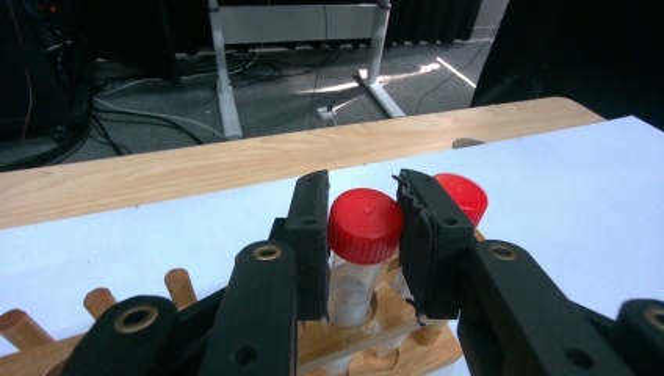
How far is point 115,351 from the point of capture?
5.0cm

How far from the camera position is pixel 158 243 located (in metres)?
0.24

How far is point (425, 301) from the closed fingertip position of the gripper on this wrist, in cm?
3.8

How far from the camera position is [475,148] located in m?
0.37

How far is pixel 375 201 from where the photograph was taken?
0.10m

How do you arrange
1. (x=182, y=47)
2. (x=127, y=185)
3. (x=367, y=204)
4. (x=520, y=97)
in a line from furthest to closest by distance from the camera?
1. (x=182, y=47)
2. (x=520, y=97)
3. (x=127, y=185)
4. (x=367, y=204)

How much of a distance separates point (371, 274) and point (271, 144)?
294 millimetres

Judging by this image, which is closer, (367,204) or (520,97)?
(367,204)

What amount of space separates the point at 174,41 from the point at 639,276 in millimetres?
1999

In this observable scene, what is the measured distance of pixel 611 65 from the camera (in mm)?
1060

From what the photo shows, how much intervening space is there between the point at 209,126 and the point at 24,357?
54.87 inches

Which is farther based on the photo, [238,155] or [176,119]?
[176,119]

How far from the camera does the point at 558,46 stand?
3.939 feet

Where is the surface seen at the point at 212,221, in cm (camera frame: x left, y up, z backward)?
(9.1, -2.6, -26.1)

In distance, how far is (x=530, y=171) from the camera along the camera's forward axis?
1.126 ft

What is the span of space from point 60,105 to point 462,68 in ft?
6.47

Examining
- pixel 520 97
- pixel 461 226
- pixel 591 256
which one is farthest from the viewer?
pixel 520 97

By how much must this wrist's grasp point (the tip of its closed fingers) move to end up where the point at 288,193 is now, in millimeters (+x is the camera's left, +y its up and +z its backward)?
(47, 2, -179)

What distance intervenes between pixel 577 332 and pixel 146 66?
1698 mm

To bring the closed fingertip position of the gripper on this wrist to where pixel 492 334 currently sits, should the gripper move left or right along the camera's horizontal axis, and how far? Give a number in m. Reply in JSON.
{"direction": "right", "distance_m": 0.023}

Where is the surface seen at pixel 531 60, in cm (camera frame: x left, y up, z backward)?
(-74.7, 47.5, -125.3)

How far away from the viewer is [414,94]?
1.72 m

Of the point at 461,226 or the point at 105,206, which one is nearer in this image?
the point at 461,226

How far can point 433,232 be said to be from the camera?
7.6cm

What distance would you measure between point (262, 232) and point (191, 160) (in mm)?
135

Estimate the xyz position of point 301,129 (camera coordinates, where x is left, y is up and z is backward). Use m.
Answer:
(0.122, 0.244, -1.418)

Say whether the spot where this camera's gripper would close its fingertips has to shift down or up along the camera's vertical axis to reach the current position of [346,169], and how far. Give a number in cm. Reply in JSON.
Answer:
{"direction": "up", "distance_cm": 2.4}
